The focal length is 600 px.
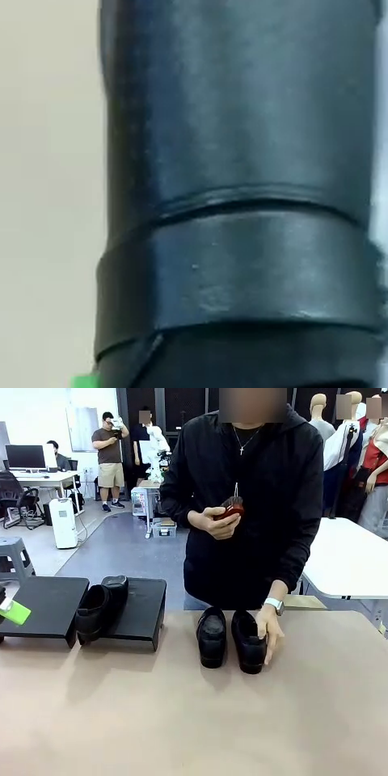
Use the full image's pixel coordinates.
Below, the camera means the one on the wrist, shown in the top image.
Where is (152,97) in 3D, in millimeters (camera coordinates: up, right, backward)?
(21, -9, -128)

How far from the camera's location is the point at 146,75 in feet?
0.424

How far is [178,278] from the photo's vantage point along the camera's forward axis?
11.4 centimetres

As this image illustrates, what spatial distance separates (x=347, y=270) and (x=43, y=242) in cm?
29.0

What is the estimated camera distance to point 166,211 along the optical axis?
120 mm

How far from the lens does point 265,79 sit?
124 millimetres

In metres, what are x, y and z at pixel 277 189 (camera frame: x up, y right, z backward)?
(0.001, 0.017, -0.118)

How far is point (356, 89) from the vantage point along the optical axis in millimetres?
136

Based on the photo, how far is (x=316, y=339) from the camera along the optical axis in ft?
0.360

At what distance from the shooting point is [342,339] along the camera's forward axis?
112 millimetres

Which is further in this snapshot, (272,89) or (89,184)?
(89,184)

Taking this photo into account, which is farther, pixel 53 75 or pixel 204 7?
pixel 53 75

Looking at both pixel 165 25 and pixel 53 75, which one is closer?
pixel 165 25

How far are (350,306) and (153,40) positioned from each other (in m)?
0.070

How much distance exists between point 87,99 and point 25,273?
0.123 m

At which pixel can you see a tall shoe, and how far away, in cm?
(241, 134), 12.0 cm

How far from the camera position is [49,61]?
0.388m

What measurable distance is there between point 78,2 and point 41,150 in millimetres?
108
